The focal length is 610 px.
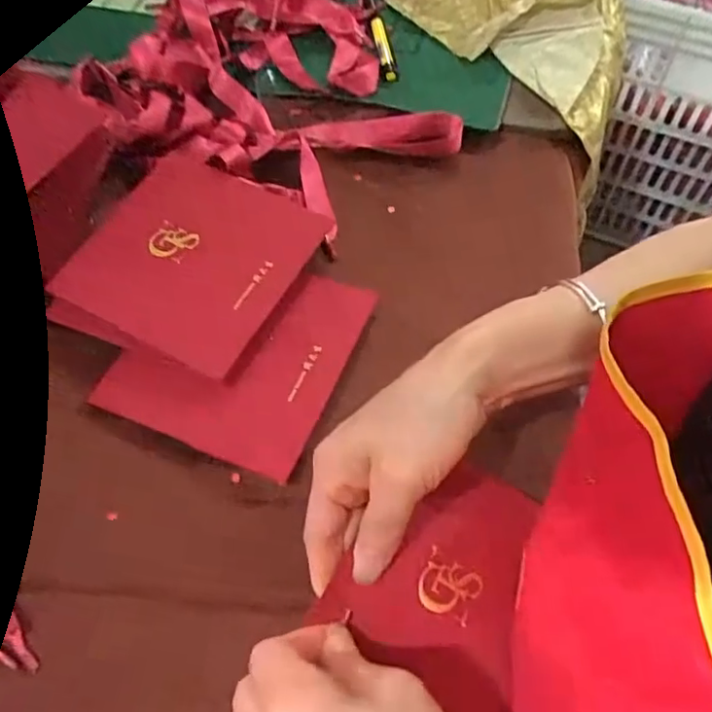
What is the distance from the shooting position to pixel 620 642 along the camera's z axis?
20.5cm

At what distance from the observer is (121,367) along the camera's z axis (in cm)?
37.7

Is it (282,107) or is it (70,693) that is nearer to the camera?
(70,693)

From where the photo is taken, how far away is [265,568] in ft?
1.090

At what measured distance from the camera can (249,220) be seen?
42.2 cm

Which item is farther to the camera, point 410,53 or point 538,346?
point 410,53

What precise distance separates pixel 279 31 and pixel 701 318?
0.454 m

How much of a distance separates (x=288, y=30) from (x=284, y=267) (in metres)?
0.263

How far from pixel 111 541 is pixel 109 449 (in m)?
0.054

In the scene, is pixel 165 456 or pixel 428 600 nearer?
pixel 428 600

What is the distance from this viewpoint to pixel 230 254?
410mm

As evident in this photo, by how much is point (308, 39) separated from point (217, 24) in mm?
90

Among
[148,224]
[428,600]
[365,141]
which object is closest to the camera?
[428,600]

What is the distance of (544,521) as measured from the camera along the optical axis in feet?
0.960

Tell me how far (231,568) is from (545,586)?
0.542 ft

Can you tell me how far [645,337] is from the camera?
0.792ft

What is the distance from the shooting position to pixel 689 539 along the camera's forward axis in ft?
0.568

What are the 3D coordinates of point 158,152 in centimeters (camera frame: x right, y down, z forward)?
(-14.6, -15.0, 44.8)

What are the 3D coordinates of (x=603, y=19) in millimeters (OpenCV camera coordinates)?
(216, -294, 531)

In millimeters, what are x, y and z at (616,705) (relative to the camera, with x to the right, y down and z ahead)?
(85, 114, 199)

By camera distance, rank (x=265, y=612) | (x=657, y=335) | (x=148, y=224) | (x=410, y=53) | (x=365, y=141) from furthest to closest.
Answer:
(x=410, y=53), (x=365, y=141), (x=148, y=224), (x=265, y=612), (x=657, y=335)

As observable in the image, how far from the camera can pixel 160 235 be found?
412 millimetres

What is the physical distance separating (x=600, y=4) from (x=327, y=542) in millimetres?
533
